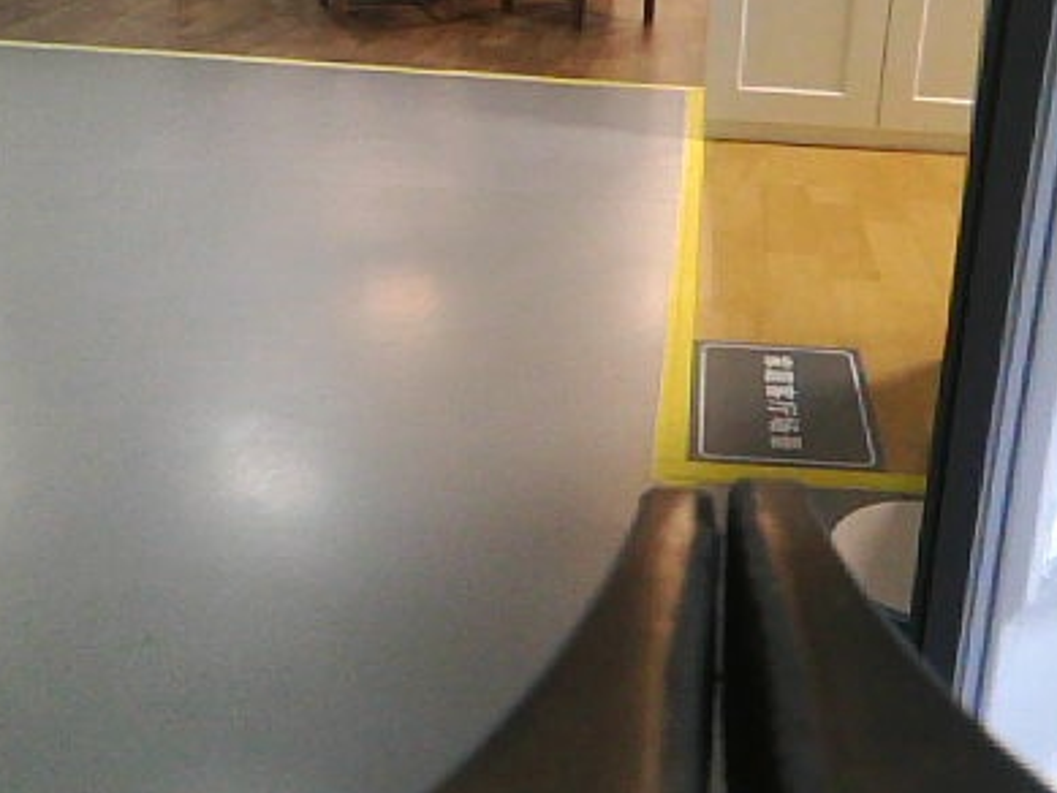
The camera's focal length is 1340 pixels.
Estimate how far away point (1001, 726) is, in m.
1.149
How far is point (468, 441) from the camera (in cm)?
203.2
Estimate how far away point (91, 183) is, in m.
3.043
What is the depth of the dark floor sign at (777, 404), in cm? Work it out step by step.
Actual size ≈ 29.0 cm
Endpoints: (695, 399), (872, 410)
Apparent size = √((872 - 695)² + (410 - 399)²) = 177 px
Distance from the camera = focal length · actual size / apparent size = 1340 · 29.0 / 177 = 219.5 cm
